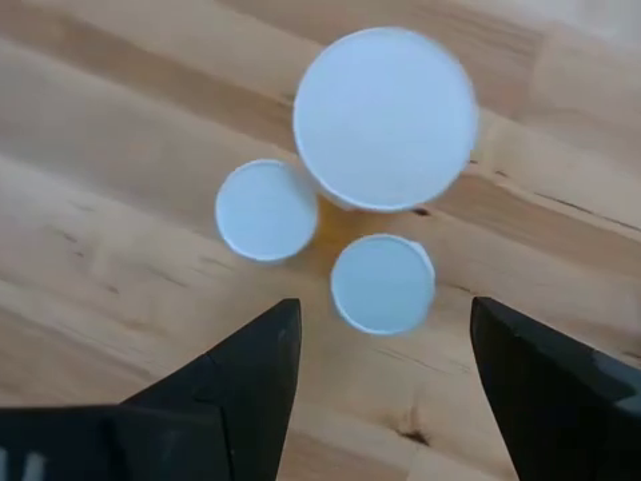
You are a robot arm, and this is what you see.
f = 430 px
Depth reading at pixel (x=596, y=116)? (in mm) Digits only. Answer: 163
how far away is pixel (x=76, y=56) from the camera in this shot
(in mm) Digits only. Answer: 178
Between pixel (x=528, y=376) and pixel (x=286, y=127), which is nearer the lens? Answer: pixel (x=528, y=376)
distance camera pixel (x=123, y=267)
(in mm) Digits only. Answer: 177
Please determine how far apart pixel (x=162, y=336) and pixel (x=123, y=267) are. (in mm) Digits only. Answer: 31
How far away from the viewer does pixel (x=186, y=175) sit? (in mm) Digits only. Answer: 175
Distance of pixel (x=186, y=175) relative to pixel (x=528, y=376)? (in mm) Digits only. Answer: 144
Looking at this photo, what's the depth of pixel (x=162, y=336)? (in mm) Digits only. Answer: 176
